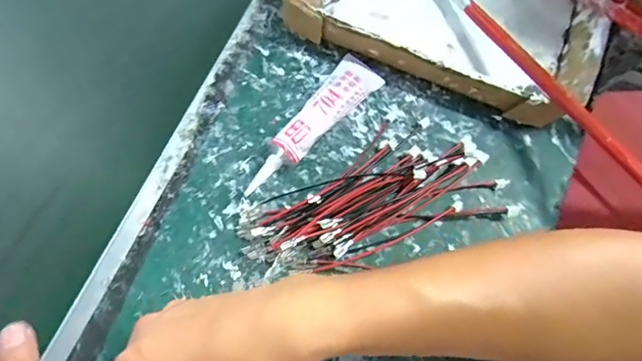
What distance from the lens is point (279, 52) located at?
34.7 cm

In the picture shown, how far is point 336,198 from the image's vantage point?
316 mm

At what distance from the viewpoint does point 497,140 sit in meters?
0.342

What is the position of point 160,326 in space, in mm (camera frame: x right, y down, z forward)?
(-87, 78, 230)

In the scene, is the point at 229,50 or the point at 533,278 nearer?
the point at 533,278

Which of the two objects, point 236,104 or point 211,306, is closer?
point 211,306

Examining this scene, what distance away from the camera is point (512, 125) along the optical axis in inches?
13.59

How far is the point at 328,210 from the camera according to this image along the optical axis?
1.022 ft

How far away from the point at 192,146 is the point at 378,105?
14.9 centimetres

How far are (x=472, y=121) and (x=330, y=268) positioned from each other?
0.159 meters

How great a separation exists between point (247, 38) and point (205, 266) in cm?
18.6

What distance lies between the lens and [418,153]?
326 millimetres

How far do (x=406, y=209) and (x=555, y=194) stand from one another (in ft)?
0.372

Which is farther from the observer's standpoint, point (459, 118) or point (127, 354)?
point (459, 118)

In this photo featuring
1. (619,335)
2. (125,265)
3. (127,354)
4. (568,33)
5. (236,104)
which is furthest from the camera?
(568,33)

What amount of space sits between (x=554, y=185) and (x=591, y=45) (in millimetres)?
111

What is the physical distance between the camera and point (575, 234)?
0.831 feet

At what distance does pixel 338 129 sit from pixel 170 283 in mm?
167

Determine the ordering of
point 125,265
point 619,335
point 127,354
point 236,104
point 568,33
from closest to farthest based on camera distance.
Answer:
point 127,354 → point 619,335 → point 125,265 → point 236,104 → point 568,33

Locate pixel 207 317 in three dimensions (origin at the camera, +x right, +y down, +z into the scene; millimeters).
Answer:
(-59, 70, 221)

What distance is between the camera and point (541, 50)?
367 mm

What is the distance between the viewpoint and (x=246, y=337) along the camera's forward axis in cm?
20.9

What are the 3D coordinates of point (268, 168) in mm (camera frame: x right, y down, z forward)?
(-38, -9, 304)
